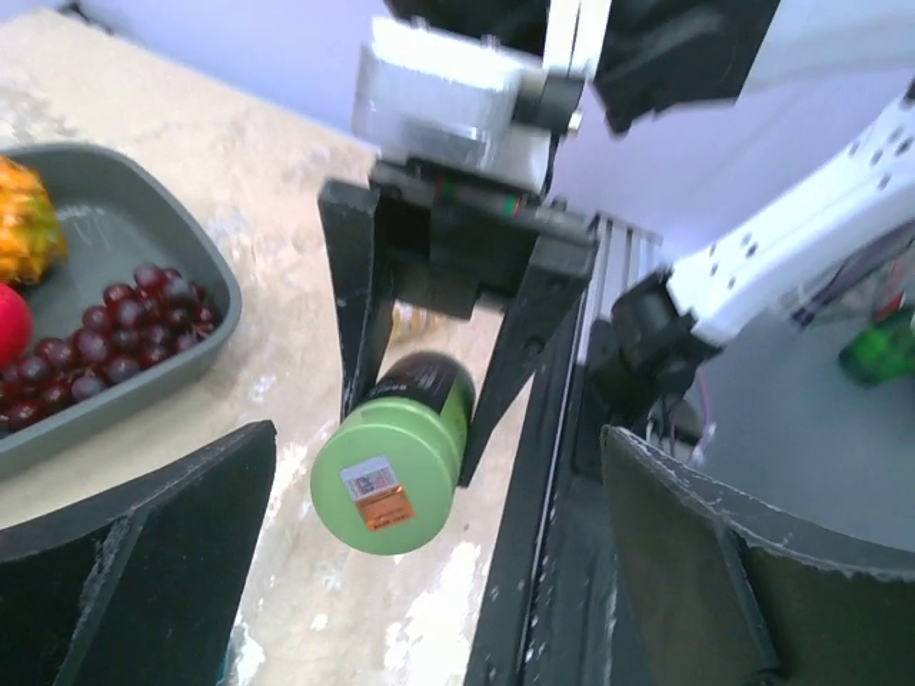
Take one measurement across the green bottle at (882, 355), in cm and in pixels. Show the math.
True size ≈ 7.2 cm
Edge pixels: (873, 324), (890, 379)
Apparent size = √((890 − 873)² + (379 − 324)²) = 58 px
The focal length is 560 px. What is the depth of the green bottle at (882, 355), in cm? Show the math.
Distance = focal length × true size ÷ apparent size = 560 × 7.2 ÷ 58 = 69.5 cm
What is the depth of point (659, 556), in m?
0.104
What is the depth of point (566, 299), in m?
0.199
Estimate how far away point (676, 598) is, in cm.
9.6
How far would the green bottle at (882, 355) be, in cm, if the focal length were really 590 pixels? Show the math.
Distance = focal length × true size ÷ apparent size = 590 × 7.2 ÷ 58 = 73.2 cm
